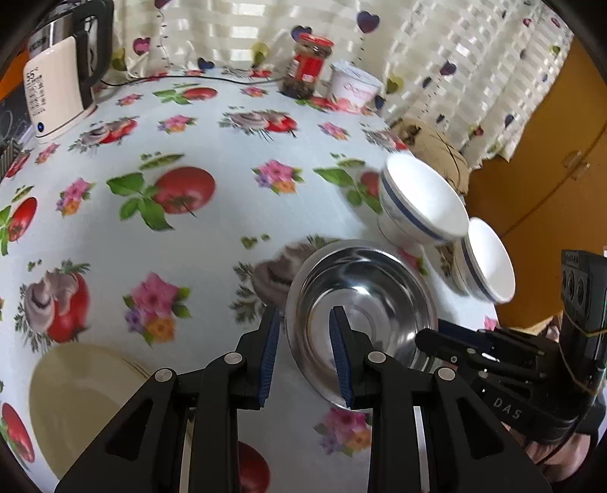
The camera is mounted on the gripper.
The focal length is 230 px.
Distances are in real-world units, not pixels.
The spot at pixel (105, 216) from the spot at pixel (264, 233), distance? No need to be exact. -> 163 millimetres
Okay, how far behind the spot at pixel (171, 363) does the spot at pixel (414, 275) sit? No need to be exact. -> 38 millimetres
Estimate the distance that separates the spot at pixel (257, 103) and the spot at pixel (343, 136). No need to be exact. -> 158 millimetres
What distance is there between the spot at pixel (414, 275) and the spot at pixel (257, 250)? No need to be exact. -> 132 millimetres
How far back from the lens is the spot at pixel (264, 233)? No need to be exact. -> 207 millimetres
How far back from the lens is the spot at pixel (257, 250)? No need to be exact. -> 197 millimetres
